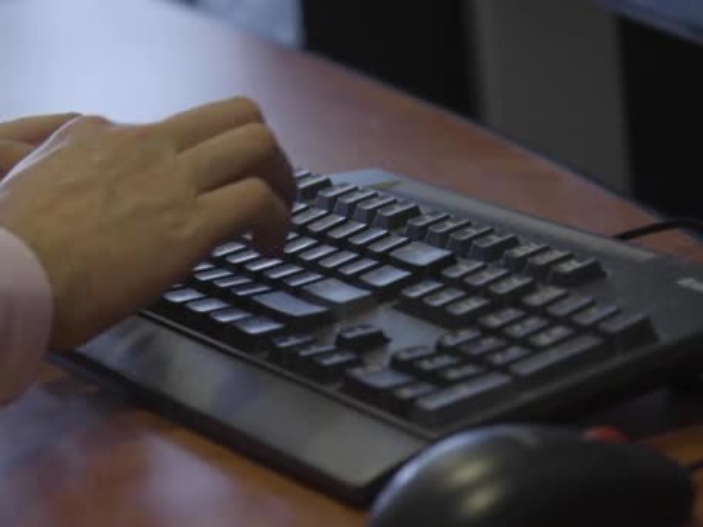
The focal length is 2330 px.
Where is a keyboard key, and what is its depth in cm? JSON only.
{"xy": [560, 356], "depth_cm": 96.3}
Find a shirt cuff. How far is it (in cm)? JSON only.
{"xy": [5, 296], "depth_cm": 98.3}
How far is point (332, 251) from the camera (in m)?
1.111
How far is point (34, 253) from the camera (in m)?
1.005
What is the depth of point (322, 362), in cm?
100.0
